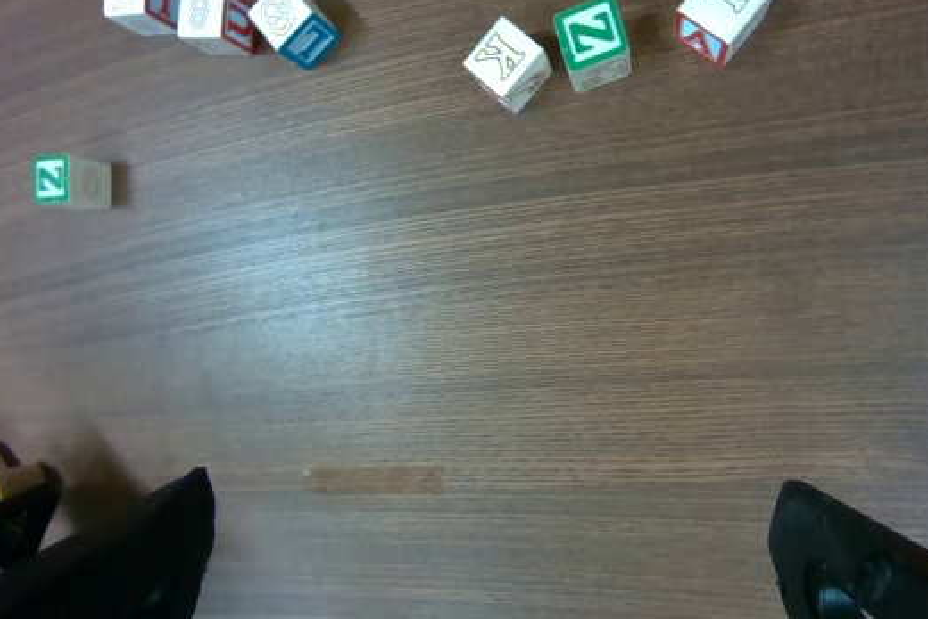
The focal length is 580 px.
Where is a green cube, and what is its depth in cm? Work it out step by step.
Pixel: (591, 24)
Edge pixels: (562, 53), (625, 33)
Span in pixels = √((625 − 562)² + (53 − 33)²) = 66 px
True span ≈ 3.0 cm
Distance from the camera = focal length × true span ÷ span in pixels = 580 × 3.0 ÷ 66 = 26.4 cm
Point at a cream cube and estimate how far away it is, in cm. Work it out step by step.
Pixel: (507, 63)
Edge pixels: (482, 41), (537, 89)
Span in pixels = √((537 − 482)² + (89 − 41)²) = 73 px
True span ≈ 3.6 cm
Distance from the camera = focal length × true span ÷ span in pixels = 580 × 3.6 ÷ 73 = 28.6 cm
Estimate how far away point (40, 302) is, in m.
0.396
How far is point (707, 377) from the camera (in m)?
0.287
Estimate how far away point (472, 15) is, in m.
0.315
